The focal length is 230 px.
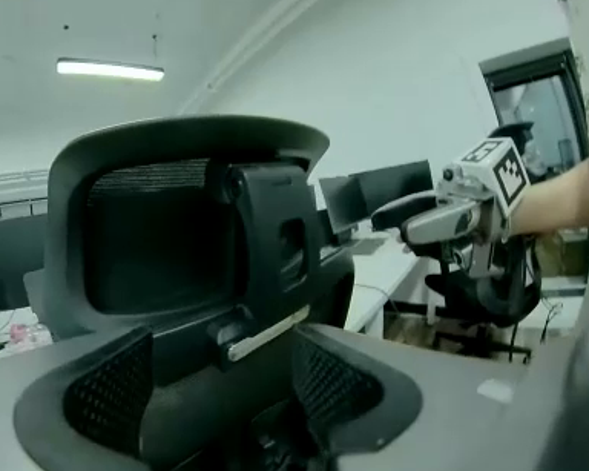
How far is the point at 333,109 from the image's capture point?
2.012 metres

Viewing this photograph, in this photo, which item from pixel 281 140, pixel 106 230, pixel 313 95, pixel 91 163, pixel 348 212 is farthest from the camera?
pixel 313 95

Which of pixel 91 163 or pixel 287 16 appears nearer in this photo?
pixel 91 163

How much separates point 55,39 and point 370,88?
314.0 centimetres

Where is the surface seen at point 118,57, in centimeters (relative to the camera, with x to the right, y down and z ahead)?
(-194.5, -217.7, 176.2)

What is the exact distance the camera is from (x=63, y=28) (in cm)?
99.2

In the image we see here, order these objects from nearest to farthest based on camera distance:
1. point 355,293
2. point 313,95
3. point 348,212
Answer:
point 355,293 < point 348,212 < point 313,95

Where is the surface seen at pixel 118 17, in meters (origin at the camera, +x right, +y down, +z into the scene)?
(-1.567, -2.223, 1.280)

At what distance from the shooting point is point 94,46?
4.676 feet

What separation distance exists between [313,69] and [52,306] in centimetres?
252.6

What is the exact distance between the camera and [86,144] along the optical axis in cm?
10.1

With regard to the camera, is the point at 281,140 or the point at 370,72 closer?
the point at 281,140

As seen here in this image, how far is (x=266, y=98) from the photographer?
95.32 inches

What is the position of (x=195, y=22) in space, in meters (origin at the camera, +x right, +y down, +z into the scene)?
(-0.923, -2.392, 1.810)

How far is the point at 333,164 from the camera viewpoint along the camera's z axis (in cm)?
218.2

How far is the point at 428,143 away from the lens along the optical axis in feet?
5.379

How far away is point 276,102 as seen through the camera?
2.348m

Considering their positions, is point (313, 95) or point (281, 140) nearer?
point (281, 140)

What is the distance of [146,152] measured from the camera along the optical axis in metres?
0.125

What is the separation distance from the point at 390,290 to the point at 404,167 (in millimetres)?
1133

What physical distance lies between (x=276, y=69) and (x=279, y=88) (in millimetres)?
223

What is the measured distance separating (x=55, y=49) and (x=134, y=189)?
10.355 ft

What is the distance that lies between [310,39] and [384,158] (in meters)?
1.362
